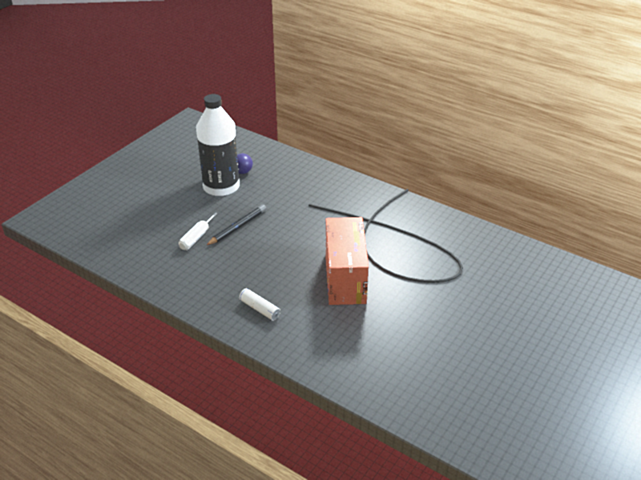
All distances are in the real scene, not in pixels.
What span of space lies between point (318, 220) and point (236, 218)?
0.148m

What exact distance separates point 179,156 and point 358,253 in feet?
1.728

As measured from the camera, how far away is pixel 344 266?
1209mm

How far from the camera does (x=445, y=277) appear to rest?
4.286 feet

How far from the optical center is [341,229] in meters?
1.278

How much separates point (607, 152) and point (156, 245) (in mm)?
905

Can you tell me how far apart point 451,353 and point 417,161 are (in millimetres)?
786

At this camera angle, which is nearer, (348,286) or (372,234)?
(348,286)

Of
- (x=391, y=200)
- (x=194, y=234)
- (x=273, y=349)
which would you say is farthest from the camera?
(x=391, y=200)

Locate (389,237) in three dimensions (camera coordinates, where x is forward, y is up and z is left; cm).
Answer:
(138.7, 0.5, -12.1)

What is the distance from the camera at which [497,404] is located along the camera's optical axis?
1.103 meters

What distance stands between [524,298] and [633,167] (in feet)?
1.582

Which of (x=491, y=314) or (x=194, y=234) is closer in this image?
(x=491, y=314)

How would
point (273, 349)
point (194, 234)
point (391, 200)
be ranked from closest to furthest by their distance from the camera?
point (273, 349) → point (194, 234) → point (391, 200)

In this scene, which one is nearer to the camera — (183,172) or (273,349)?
(273,349)

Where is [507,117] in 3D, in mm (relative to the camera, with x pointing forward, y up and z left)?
(1669, 261, -396)

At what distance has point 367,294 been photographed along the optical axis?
1.243 metres

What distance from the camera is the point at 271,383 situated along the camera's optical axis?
1944 millimetres

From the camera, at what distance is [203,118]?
1403 mm

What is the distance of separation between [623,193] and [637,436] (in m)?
0.683

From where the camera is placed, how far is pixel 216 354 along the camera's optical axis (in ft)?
6.624

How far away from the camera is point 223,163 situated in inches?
56.63

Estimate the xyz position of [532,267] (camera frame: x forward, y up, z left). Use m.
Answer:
(1.325, -0.046, -0.356)
